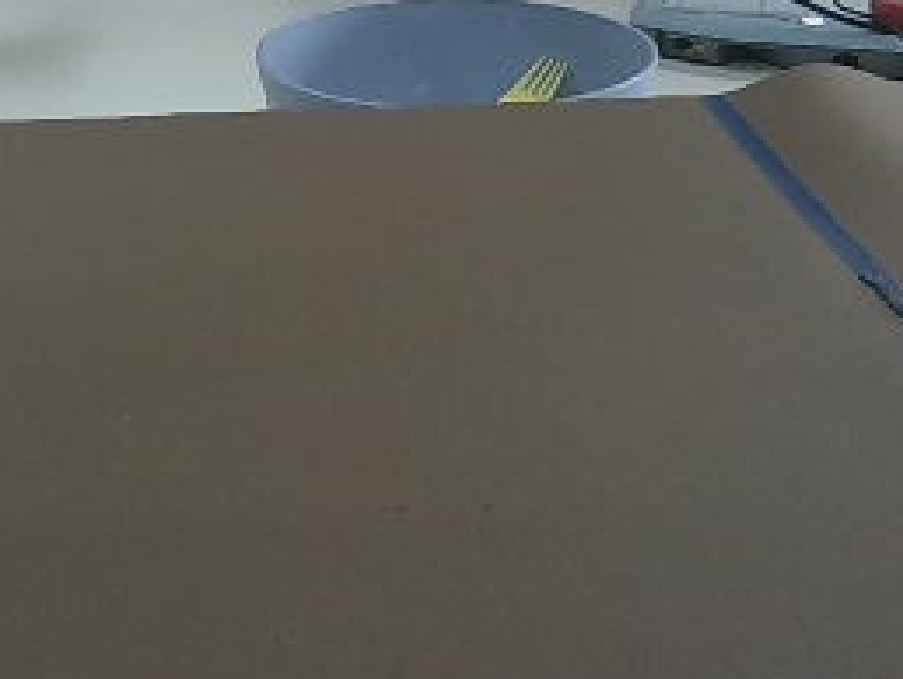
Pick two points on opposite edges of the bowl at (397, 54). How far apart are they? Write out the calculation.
Actual size ≈ 19.8 cm
Edge pixels: (257, 52), (656, 52)
Size in the image = 656 − 257 = 399 px
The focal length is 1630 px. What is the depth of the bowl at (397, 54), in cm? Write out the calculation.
Distance = focal length × actual size ÷ size in the image = 1630 × 19.8 ÷ 399 = 80.9 cm
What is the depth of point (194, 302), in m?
0.52
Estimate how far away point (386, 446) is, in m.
0.43
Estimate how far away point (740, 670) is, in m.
0.34
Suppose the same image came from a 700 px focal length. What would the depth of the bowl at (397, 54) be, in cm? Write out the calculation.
Distance = focal length × actual size ÷ size in the image = 700 × 19.8 ÷ 399 = 34.7 cm
